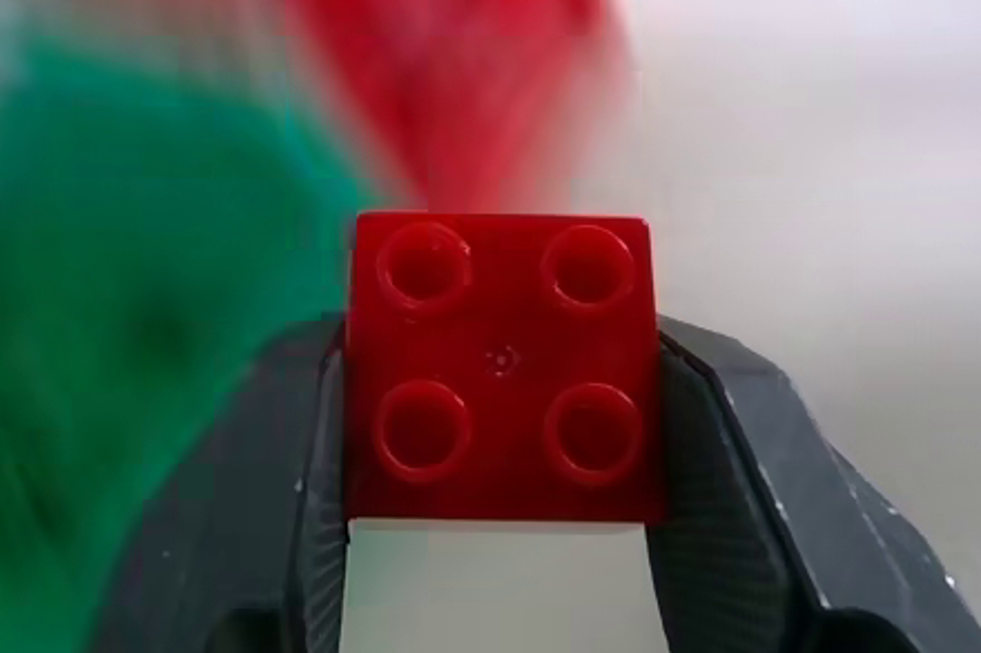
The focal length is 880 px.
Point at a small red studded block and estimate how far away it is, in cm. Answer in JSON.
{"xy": [500, 346], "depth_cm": 9.1}
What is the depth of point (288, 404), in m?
0.077
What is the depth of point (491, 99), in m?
0.227
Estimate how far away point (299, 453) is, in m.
0.070
